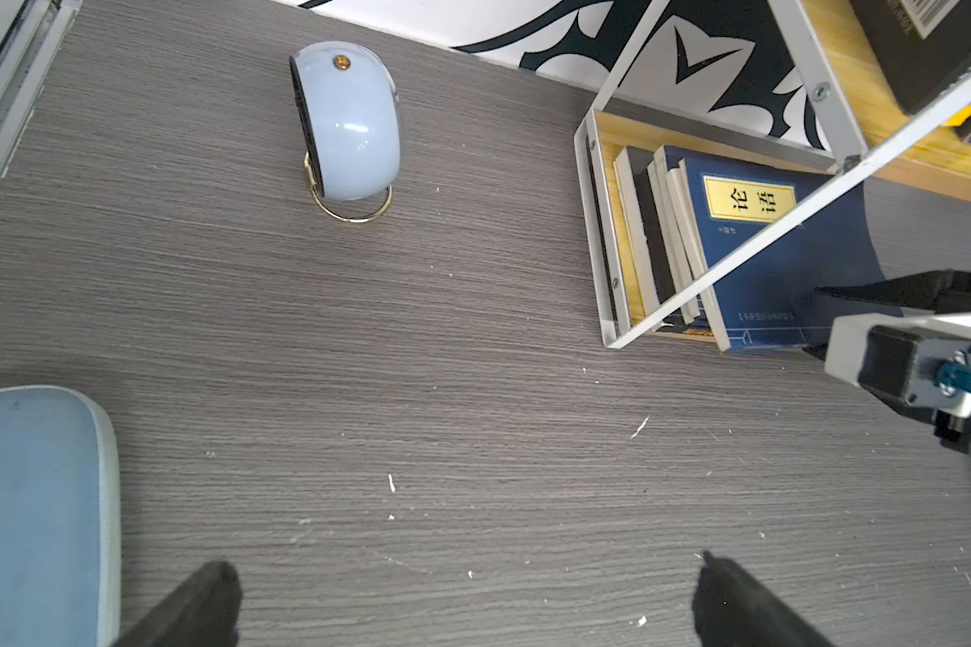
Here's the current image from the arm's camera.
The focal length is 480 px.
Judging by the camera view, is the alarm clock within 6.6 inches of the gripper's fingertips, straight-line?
No
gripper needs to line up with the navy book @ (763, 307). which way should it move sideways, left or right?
right
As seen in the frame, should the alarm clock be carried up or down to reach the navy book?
down
